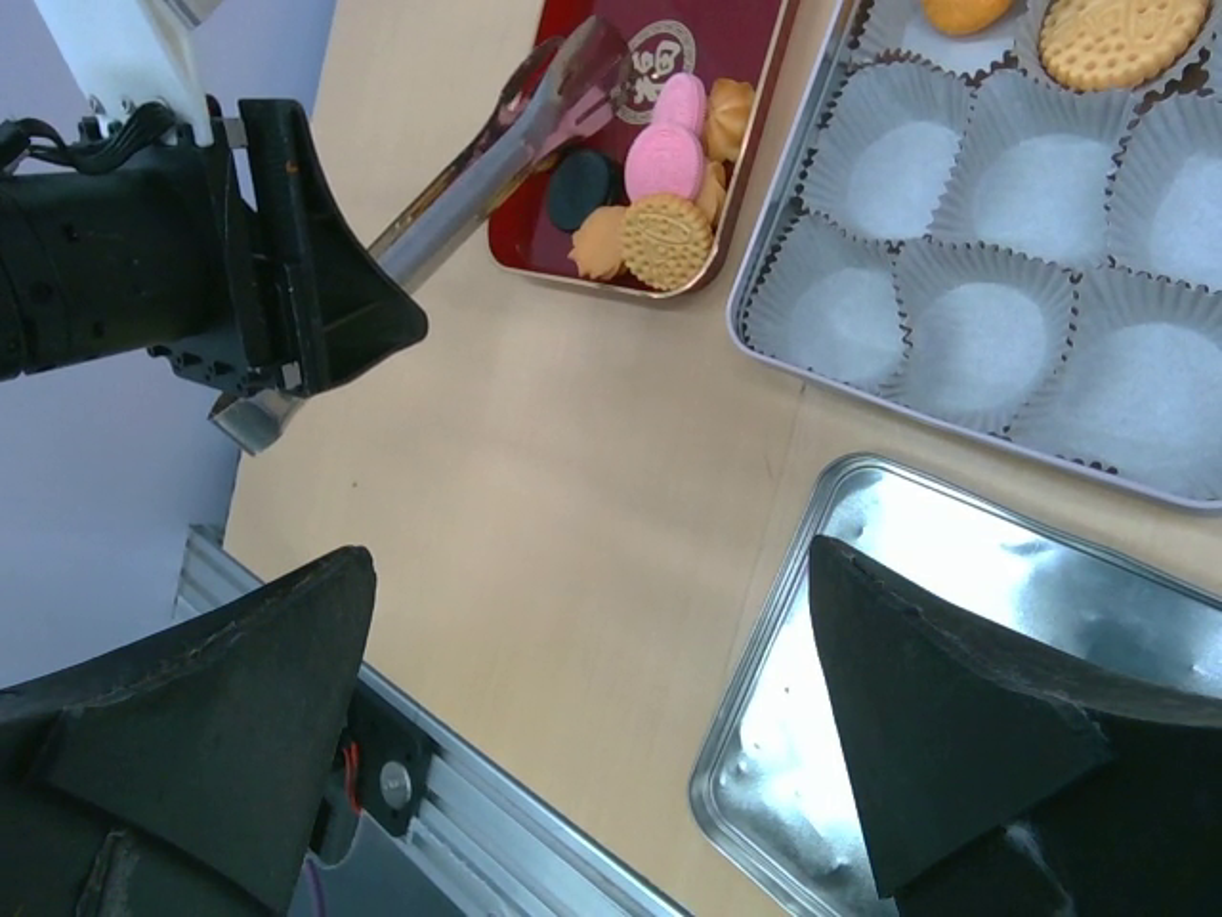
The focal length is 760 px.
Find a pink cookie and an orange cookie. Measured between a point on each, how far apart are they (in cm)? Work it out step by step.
Pink cookie: pixel (663, 163), depth ≈ 35.6 cm
Orange cookie: pixel (669, 237), depth ≈ 35.3 cm
Offset in the image plane ≈ 3.6 cm
Depth offset = 35.6 − 35.3 = 0.3 cm
Distance = √(offset in the image plane² + depth offset²) = √(3.6² + 0.3²) = 3.6 cm
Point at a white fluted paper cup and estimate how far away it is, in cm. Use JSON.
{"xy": [888, 142], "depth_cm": 31.0}
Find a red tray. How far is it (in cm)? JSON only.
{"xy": [732, 39], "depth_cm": 37.1}
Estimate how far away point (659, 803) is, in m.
0.363
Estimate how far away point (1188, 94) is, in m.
0.230
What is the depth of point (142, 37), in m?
0.217
